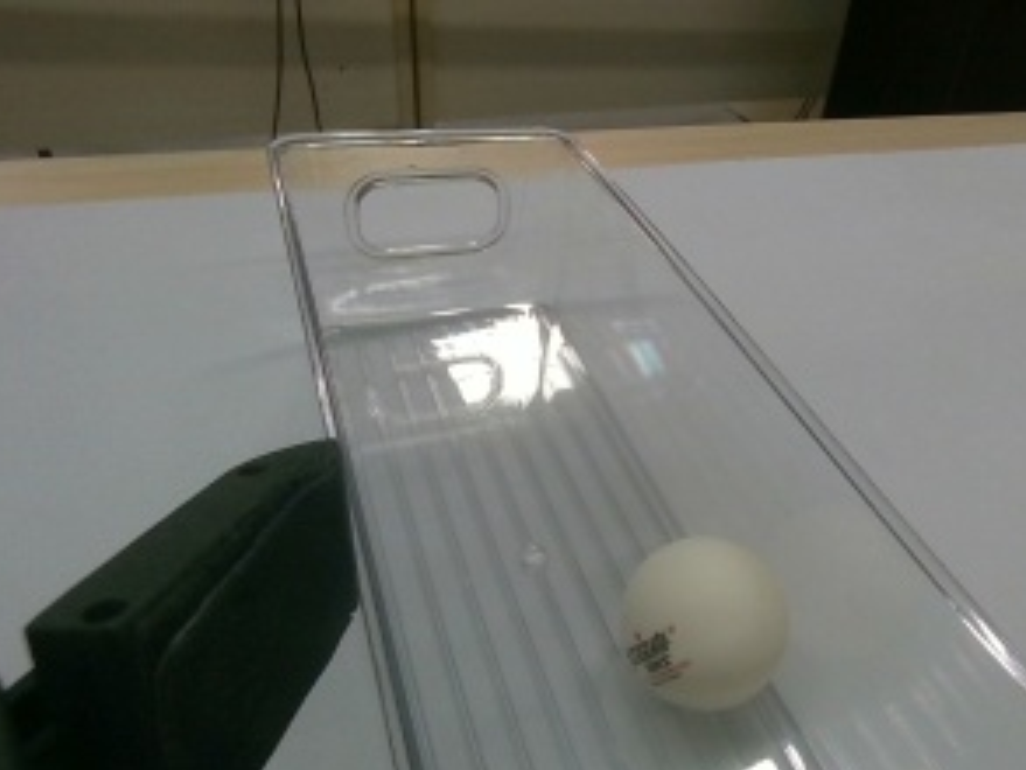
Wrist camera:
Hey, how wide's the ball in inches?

About 1.5 inches

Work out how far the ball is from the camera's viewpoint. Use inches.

About 6.5 inches

